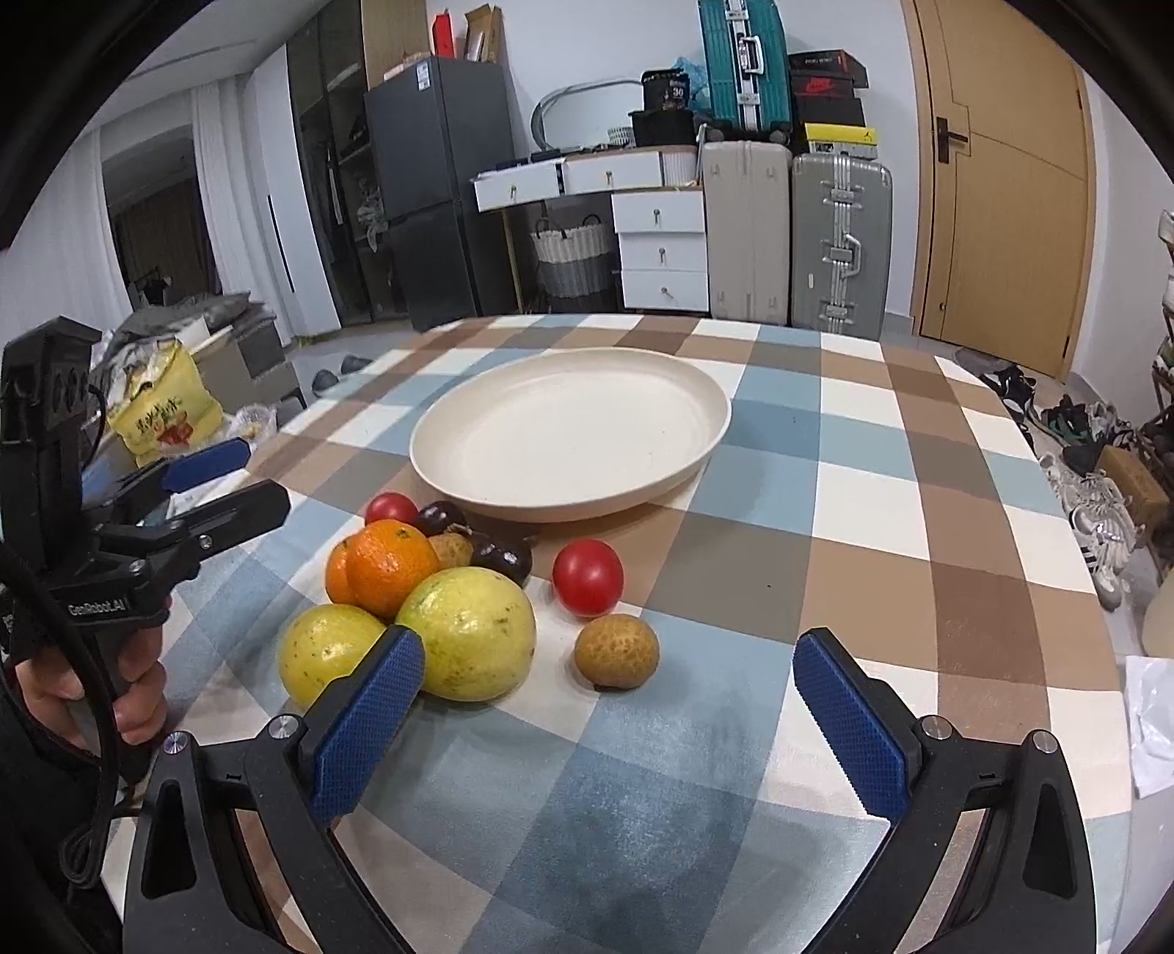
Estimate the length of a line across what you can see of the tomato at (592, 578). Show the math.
Physical size ≈ 3.2 cm
Edges: (552, 578), (623, 578)
Apparent size = 623 - 552 = 71 px
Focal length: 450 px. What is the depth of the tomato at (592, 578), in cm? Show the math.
Depth = focal length × physical size / apparent size = 450 × 3.2 / 71 = 20.3 cm
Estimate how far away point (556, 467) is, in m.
0.304
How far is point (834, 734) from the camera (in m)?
0.081
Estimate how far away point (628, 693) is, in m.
0.181
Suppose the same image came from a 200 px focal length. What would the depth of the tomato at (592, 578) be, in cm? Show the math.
Depth = focal length × physical size / apparent size = 200 × 3.2 / 71 = 9.0 cm
